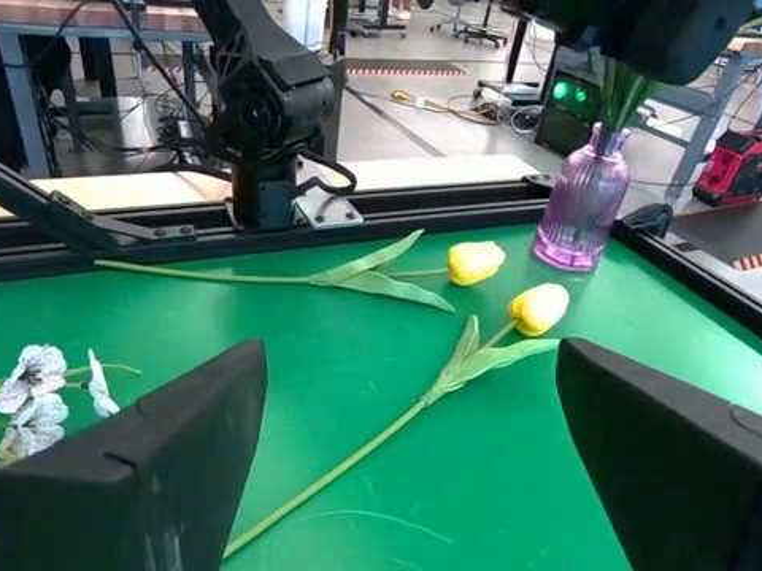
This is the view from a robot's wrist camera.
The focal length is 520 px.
**Question:** Can I get the width of the small purple vase?
**Answer:** Edge to edge, the small purple vase spans 0.058 m.

**Question:** How long is the small purple vase please?
**Answer:** The estimate for the length of the small purple vase is 0.129 m.

**Question:** How do the thin stem at pixel <416, 410> and the small purple vase compare, which is closer to the camera?
**Answer:** Of the small purple vase and the thin stem at pixel <416, 410>, the one nearer the lens is the thin stem.

